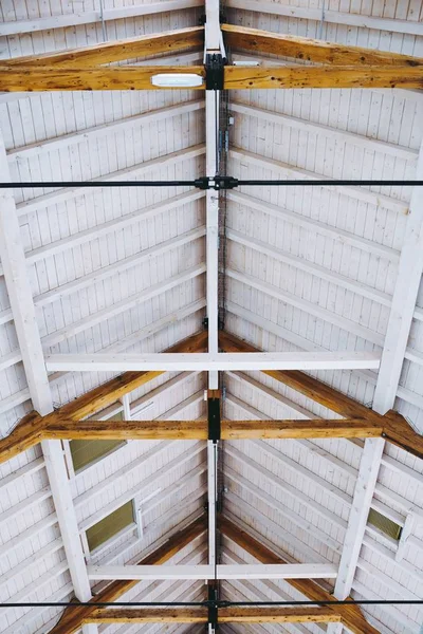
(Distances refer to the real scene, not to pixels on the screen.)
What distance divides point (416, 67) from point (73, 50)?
3.31 metres

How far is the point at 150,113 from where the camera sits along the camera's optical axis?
7633mm

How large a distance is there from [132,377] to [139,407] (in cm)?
92

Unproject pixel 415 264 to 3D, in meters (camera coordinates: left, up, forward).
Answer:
(-2.26, 0.58, 6.93)

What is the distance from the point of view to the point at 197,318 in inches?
384

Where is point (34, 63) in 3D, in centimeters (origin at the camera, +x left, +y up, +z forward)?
(169, 242, 598)

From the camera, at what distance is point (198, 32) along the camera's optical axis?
293 inches

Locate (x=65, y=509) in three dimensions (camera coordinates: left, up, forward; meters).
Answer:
(2.04, -2.68, 8.70)

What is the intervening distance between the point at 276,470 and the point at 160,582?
319cm

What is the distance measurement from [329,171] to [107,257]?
118 inches

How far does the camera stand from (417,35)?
6.17 metres

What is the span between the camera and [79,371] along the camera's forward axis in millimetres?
8445

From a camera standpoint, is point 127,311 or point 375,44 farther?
point 127,311

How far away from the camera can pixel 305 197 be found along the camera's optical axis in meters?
7.98

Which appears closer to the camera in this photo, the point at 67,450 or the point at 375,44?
the point at 375,44

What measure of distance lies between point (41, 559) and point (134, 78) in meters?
6.77

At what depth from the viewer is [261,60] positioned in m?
7.50

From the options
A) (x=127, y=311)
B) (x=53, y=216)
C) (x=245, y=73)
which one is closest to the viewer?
(x=245, y=73)

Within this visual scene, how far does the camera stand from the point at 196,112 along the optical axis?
8.13 meters

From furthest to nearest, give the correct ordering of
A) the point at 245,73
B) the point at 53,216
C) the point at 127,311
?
the point at 127,311, the point at 53,216, the point at 245,73

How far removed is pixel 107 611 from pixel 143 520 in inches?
57.7

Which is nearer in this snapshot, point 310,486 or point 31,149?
point 31,149

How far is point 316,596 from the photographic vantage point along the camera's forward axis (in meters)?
9.94
